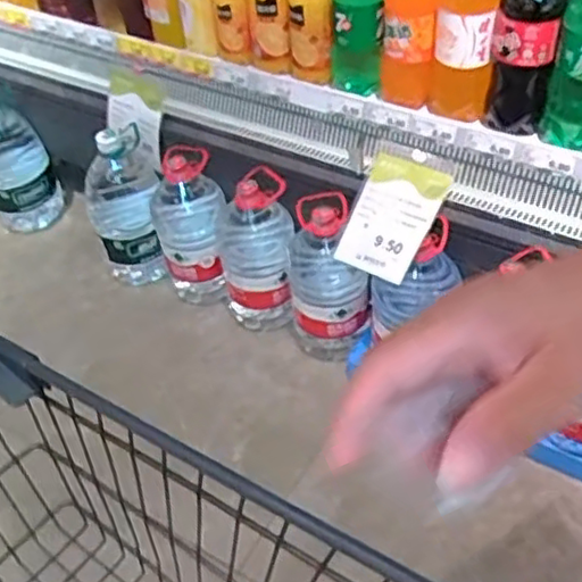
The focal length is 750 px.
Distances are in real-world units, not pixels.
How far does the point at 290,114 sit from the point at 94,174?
0.431m

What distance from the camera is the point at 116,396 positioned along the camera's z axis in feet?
4.620

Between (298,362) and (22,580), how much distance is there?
0.779 metres

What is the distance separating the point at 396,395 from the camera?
0.981 ft

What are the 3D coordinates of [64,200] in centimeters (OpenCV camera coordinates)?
(-56.4, -22.5, 185.2)

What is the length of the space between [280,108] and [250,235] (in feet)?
0.849

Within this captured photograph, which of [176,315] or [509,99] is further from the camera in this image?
[176,315]

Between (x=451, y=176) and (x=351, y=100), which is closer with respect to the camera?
(x=451, y=176)

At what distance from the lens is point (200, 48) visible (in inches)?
59.96

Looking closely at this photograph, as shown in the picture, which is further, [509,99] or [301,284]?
[301,284]

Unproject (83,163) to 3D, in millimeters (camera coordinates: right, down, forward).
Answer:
(-496, -306, 1777)

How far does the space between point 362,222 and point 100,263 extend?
0.729 meters

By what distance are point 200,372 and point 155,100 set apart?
1.819ft

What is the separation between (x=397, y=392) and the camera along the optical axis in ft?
0.980

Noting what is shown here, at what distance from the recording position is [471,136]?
129.9 cm

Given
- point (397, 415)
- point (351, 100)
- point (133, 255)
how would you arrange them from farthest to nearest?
point (133, 255) > point (351, 100) > point (397, 415)

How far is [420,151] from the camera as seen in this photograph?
129.1 centimetres

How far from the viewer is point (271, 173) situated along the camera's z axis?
53.57 inches

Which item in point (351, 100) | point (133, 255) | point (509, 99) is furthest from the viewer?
point (133, 255)

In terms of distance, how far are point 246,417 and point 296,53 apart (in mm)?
679

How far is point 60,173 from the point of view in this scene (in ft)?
5.904

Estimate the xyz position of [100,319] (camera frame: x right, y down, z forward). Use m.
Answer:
(-0.403, 0.061, 1.584)

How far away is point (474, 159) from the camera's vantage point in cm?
127.8
